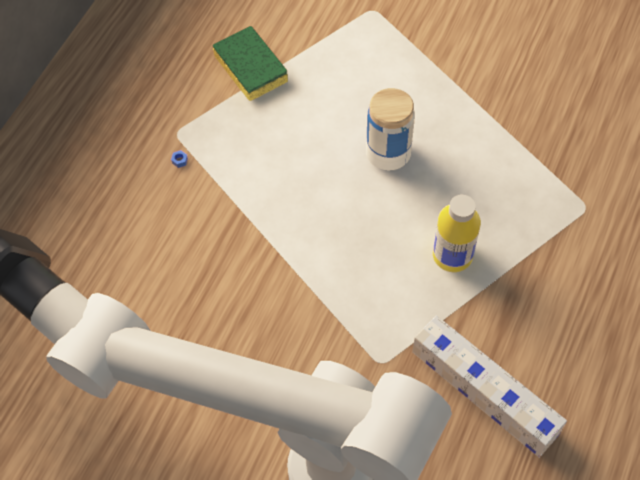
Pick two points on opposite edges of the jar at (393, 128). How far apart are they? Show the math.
Real size: about 5.8 cm
Edge pixels: (367, 127), (413, 130)
Size in pixels = sqrt((413 - 367)^2 + (130 - 127)^2) = 46 px
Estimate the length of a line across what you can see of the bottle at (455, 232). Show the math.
Real size: about 5.0 cm
Edge pixels: (436, 229), (477, 237)
Size in pixels = sqrt((477 - 436)^2 + (237 - 229)^2) = 42 px
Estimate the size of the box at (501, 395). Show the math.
Real size: about 19.3 cm
Edge pixels: (422, 330), (553, 439)
Size in pixels = sqrt((553 - 422)^2 + (439 - 330)^2) = 170 px
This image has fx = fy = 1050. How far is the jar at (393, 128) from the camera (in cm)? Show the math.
Depth = focal length * real size / size in pixels = 1050 * 5.8 / 46 = 132.4 cm
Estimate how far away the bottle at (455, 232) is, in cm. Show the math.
Depth = focal length * real size / size in pixels = 1050 * 5.0 / 42 = 125.0 cm
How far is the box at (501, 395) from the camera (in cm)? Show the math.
Depth = focal length * real size / size in pixels = 1050 * 19.3 / 170 = 119.2 cm
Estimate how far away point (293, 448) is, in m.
1.050
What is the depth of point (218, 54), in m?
1.479
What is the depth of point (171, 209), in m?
1.382
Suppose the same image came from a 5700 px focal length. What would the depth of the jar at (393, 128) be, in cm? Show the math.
Depth = focal length * real size / size in pixels = 5700 * 5.8 / 46 = 718.7 cm
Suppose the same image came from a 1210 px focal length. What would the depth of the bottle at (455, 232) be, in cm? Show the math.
Depth = focal length * real size / size in pixels = 1210 * 5.0 / 42 = 144.0 cm
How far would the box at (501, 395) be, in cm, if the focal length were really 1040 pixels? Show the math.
Depth = focal length * real size / size in pixels = 1040 * 19.3 / 170 = 118.1 cm
